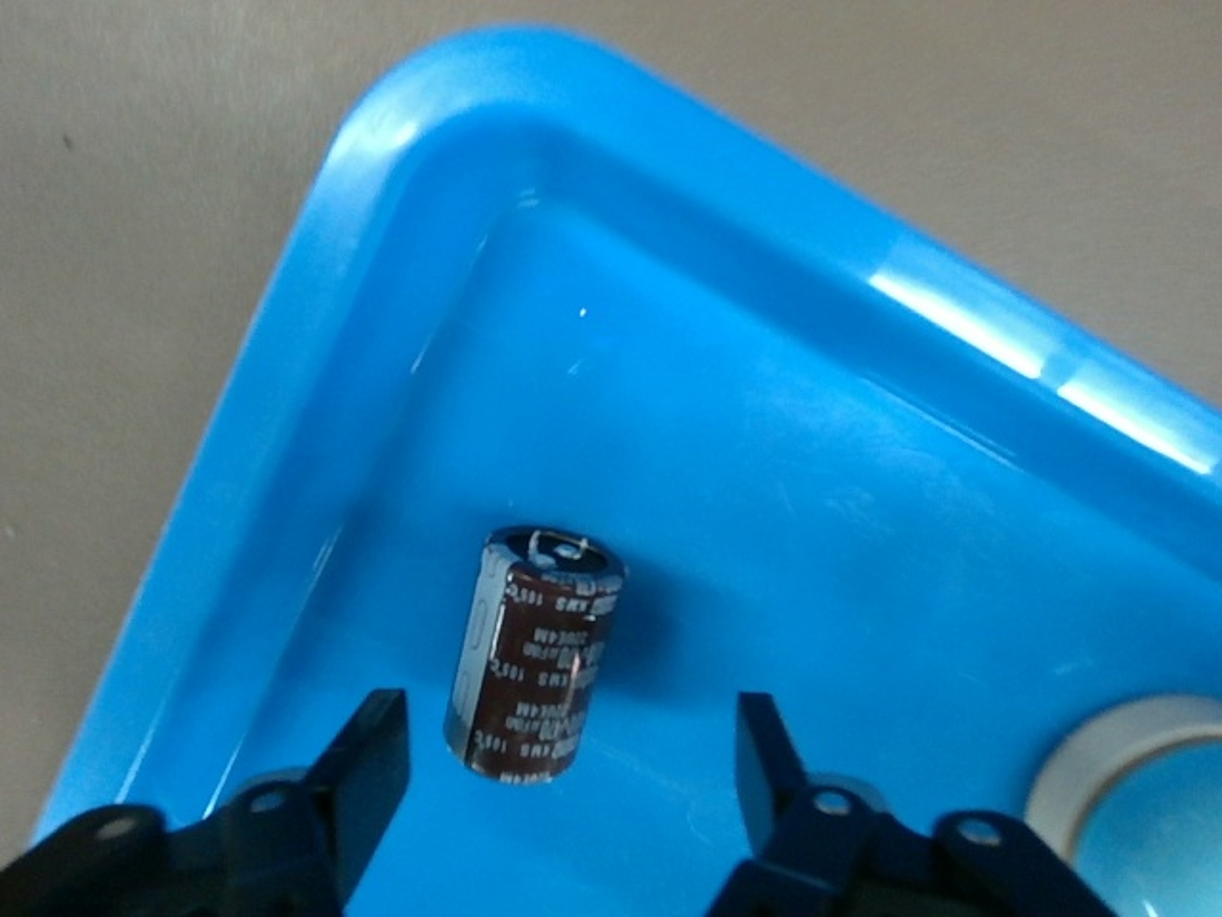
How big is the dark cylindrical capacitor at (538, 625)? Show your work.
Actual span ≈ 5.2 cm
Edges: (499, 782), (562, 532)
Span in pixels = √((562 - 499)² + (782 - 532)²) = 258 px
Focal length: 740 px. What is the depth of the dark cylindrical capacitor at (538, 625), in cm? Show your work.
Depth = focal length × actual span / span in pixels = 740 × 5.2 / 258 = 14.9 cm
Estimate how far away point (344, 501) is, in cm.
16.2
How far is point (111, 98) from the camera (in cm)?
15.2
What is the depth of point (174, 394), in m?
0.165
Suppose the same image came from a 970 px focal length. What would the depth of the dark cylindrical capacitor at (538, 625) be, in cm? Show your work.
Depth = focal length × actual span / span in pixels = 970 × 5.2 / 258 = 19.6 cm
